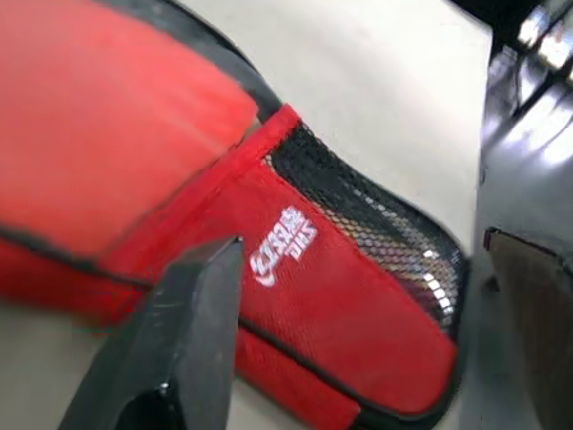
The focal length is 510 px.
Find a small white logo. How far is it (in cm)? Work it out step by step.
Position in the image: (293, 233)
Endpoints: (266, 237), (299, 260)
Span in pixels = √((299 − 266)² + (260 − 237)²) = 40 px
Actual span ≈ 1.4 cm
Depth = focal length × actual span ÷ span in pixels = 510 × 1.4 ÷ 40 = 17.9 cm
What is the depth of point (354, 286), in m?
0.18
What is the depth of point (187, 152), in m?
0.19
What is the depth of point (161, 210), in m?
0.17
